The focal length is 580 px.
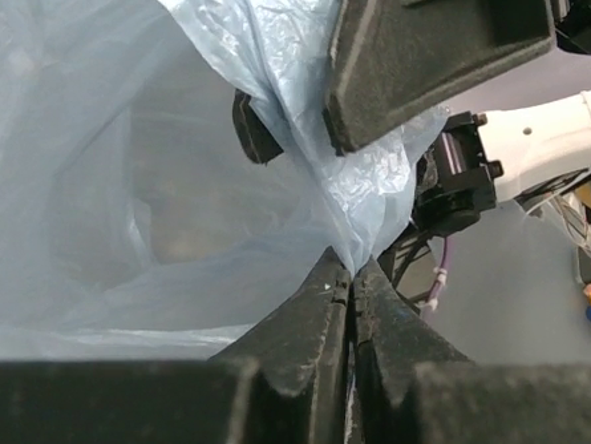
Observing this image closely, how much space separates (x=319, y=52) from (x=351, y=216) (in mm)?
38

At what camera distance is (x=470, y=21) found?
0.136 meters

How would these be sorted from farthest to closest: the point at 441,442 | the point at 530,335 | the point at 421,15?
1. the point at 530,335
2. the point at 421,15
3. the point at 441,442

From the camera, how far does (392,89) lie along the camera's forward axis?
0.110m

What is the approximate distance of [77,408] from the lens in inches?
1.33

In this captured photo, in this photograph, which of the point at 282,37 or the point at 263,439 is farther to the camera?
the point at 282,37

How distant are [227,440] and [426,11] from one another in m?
0.106

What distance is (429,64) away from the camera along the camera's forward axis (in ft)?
0.388

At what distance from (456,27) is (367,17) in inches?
1.35

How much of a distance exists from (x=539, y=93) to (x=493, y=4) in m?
0.662

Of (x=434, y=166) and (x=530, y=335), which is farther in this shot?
(x=530, y=335)

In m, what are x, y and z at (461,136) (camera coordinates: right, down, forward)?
(0.135, -0.070, 0.452)

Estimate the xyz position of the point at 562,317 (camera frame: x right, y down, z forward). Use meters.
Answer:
(0.360, 0.128, 0.744)

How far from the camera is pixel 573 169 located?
44.0 centimetres

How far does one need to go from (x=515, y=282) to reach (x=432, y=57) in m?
0.642

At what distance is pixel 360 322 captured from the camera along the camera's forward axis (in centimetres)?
9.8

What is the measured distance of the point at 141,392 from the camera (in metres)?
0.034

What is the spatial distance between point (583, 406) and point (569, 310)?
0.824m

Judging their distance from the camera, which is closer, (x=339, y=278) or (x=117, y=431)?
(x=117, y=431)

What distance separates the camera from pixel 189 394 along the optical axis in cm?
3.4

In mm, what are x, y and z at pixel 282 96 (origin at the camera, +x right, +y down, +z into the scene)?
(-3, -26, 120)

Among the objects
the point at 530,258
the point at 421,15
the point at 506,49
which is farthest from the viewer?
the point at 530,258

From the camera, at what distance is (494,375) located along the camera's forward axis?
32 millimetres
